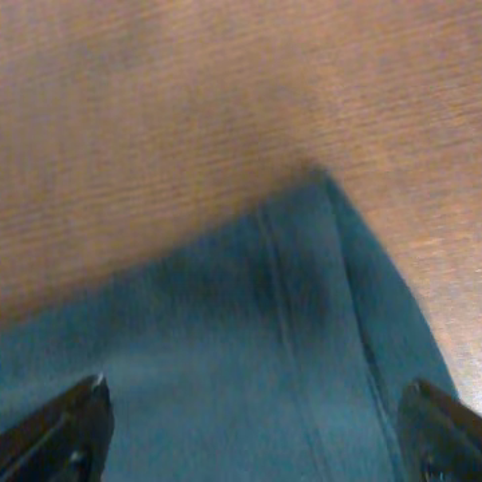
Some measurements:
Distance of the cloth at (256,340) from the gripper fingertips?
Answer:
About 55 millimetres.
